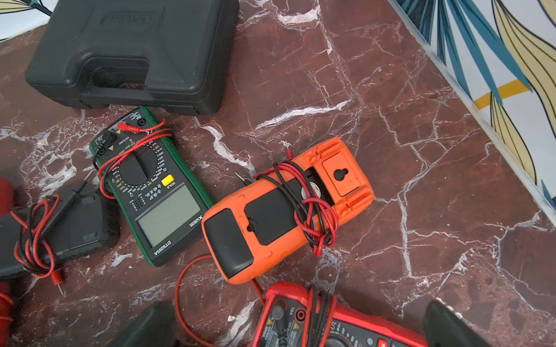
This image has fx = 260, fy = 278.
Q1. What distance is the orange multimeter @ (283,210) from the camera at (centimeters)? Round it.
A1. It's 26 centimeters away.

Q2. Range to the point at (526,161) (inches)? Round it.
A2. I'd estimate 13 inches.

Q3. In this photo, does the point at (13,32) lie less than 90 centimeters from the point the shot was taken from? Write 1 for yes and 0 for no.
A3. 1

